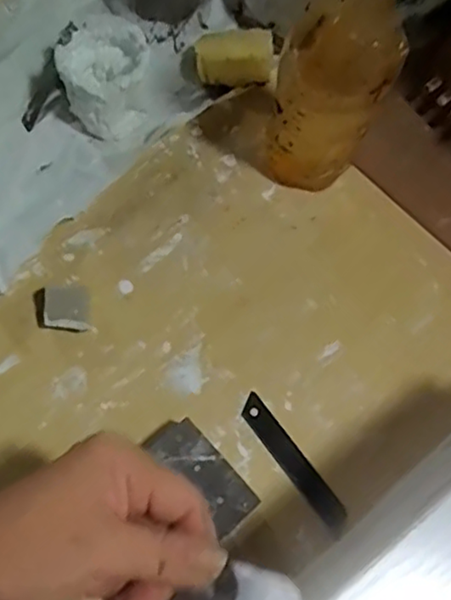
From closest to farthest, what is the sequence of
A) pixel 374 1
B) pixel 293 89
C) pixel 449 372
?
pixel 374 1
pixel 293 89
pixel 449 372

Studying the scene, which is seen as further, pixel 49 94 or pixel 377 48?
pixel 49 94

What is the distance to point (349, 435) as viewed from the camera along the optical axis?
439 mm

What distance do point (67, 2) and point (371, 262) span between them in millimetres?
369

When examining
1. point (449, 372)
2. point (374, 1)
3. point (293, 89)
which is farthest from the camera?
point (449, 372)

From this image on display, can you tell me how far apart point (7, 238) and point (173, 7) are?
0.275m

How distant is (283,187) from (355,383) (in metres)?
0.166

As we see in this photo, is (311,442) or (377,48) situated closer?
(377,48)

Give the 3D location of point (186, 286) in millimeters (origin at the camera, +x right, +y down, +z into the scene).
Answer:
(-29, -10, 470)

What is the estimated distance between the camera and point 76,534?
0.824ft

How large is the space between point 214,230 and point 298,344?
110 mm

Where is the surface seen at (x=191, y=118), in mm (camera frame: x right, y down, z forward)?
(-28, -150, 531)

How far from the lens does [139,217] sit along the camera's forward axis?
49.0 centimetres

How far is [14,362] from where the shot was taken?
0.430 metres

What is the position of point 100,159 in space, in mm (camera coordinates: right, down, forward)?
(-103, -116, 523)

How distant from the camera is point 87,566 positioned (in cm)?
25.2

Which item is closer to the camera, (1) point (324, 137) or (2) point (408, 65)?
(1) point (324, 137)

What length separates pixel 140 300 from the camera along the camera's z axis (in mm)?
462

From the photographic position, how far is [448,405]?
44.9cm

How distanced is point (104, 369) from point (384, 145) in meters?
0.294

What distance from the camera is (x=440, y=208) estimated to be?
1.718 ft

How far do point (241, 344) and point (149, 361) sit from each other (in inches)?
2.55

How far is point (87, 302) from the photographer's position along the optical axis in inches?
17.56
